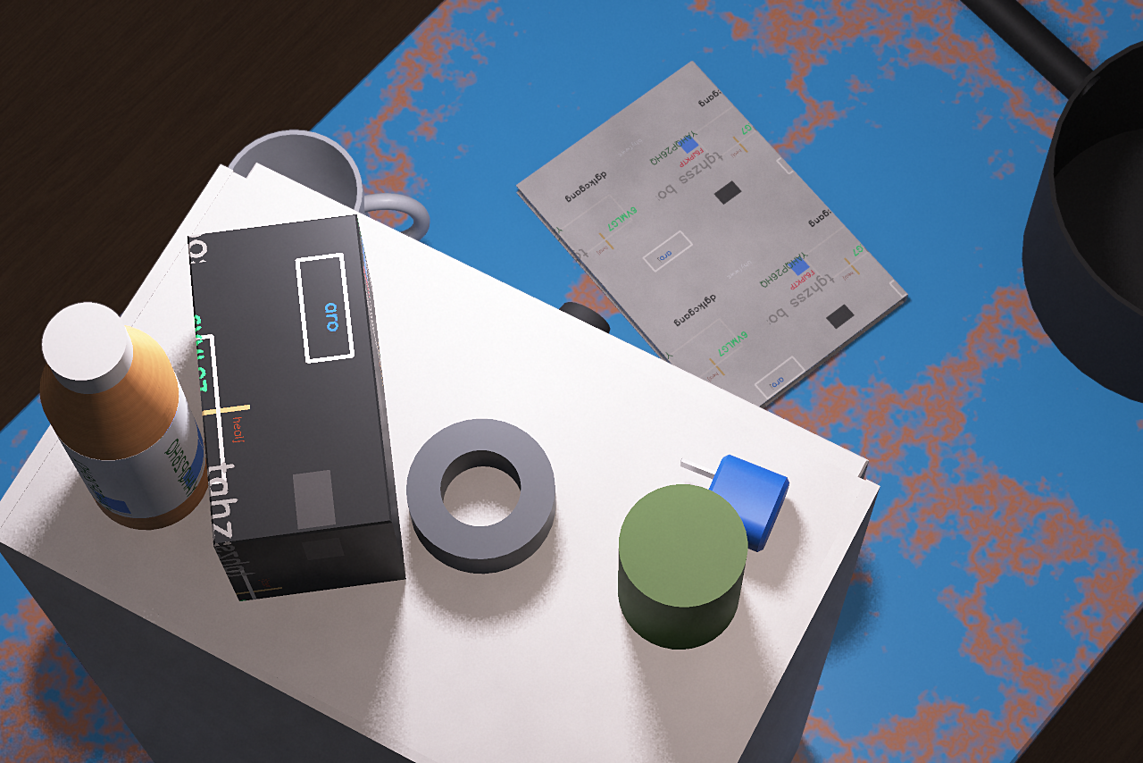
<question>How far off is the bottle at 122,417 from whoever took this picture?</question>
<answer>approximately 0.89 metres</answer>
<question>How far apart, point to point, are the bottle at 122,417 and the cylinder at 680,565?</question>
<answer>approximately 0.21 metres</answer>
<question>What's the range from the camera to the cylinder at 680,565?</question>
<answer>approximately 0.92 metres</answer>
